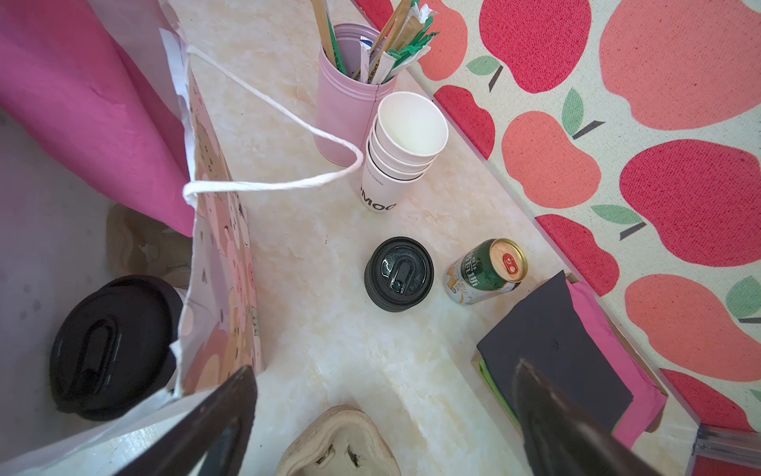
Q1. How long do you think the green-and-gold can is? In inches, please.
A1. 4.5

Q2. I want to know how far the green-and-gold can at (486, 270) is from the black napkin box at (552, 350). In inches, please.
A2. 6.4

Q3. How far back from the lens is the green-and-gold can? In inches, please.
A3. 12.8

